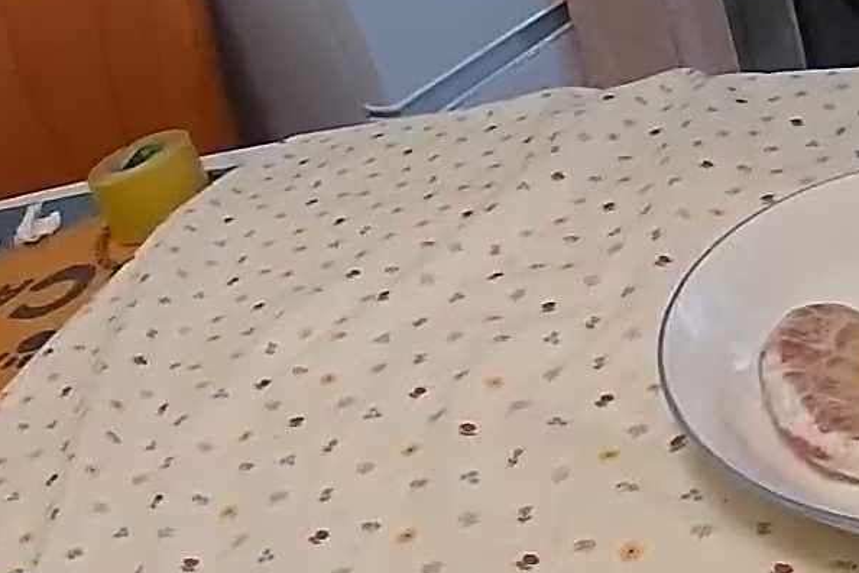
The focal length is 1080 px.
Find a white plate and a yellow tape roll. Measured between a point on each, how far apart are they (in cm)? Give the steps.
White plate: at (819, 246), depth ≈ 40.8 cm
Yellow tape roll: at (145, 180), depth ≈ 71.8 cm
Difference in the image plane ≈ 34.9 cm
Depth difference = 71.8 − 40.8 = 31.0 cm
Straight-line distance = √(difference in the image plane² + depth difference²) = √(34.9² + 31.0²) = 46.7 cm
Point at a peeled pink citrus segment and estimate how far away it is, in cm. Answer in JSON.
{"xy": [819, 382], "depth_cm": 34.6}
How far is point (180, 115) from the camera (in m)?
1.268
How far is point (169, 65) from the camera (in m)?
1.242
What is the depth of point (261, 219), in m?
0.684
